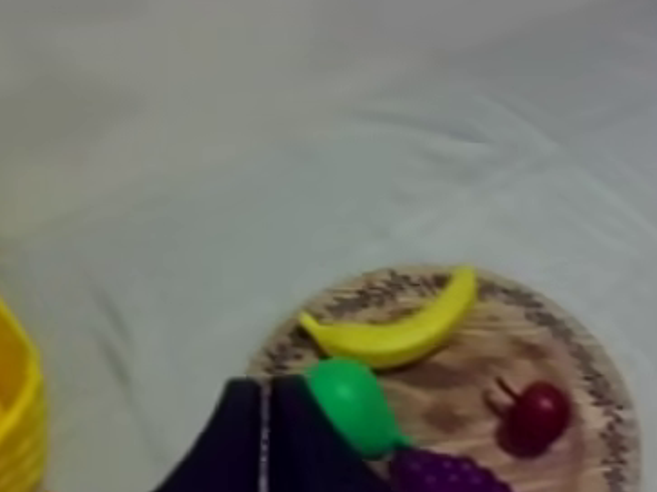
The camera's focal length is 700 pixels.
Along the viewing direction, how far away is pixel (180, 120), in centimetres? It's roughly 70.0 centimetres from the lens.
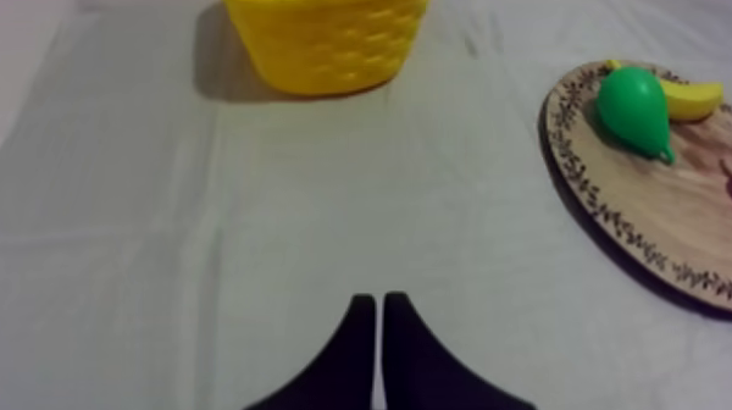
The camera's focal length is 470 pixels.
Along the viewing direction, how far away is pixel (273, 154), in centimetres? It's roughly 37.9 centimetres from the lens.
